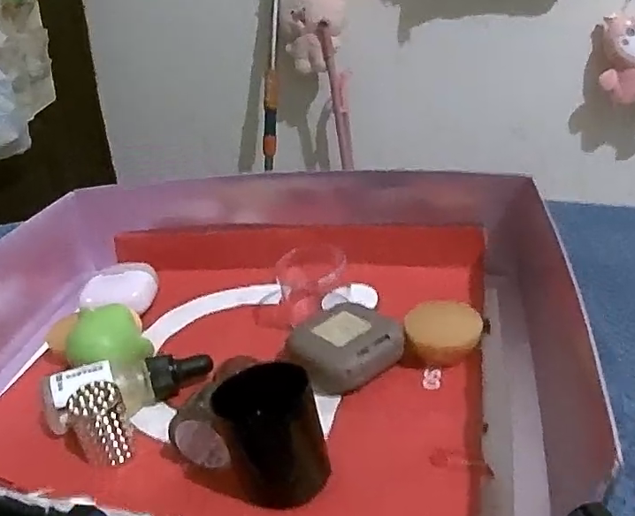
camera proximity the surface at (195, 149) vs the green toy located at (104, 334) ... green toy located at (104, 334)
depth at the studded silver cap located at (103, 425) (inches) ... 8
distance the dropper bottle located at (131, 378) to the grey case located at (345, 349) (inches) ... 4
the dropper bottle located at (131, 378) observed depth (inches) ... 9
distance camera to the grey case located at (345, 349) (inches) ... 10
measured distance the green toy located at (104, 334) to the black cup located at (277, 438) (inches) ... 5
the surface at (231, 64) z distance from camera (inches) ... 54
